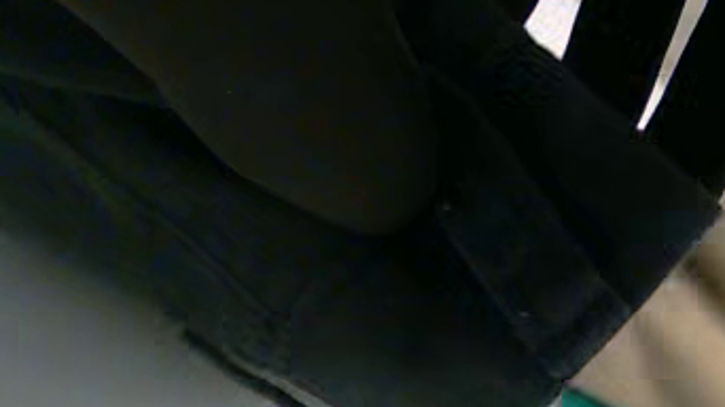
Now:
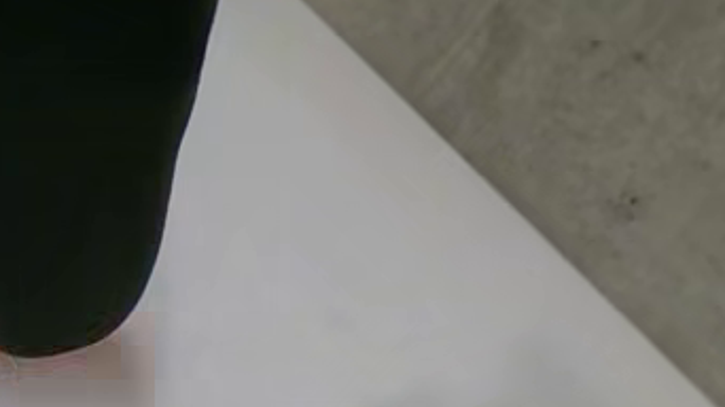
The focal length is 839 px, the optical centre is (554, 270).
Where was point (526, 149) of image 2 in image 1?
out of view
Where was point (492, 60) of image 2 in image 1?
out of view
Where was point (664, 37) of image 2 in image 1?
out of view
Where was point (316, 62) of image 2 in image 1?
out of view
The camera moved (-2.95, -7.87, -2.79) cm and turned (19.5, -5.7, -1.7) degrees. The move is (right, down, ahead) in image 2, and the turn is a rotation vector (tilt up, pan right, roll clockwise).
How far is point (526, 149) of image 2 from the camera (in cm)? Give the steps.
Same point in image 1: out of view, so can't triangulate
Depth by eye ≈ 72.8 cm
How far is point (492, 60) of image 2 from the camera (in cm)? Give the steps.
Same point in image 1: out of view, so can't triangulate
Depth by eye ≈ 72.7 cm
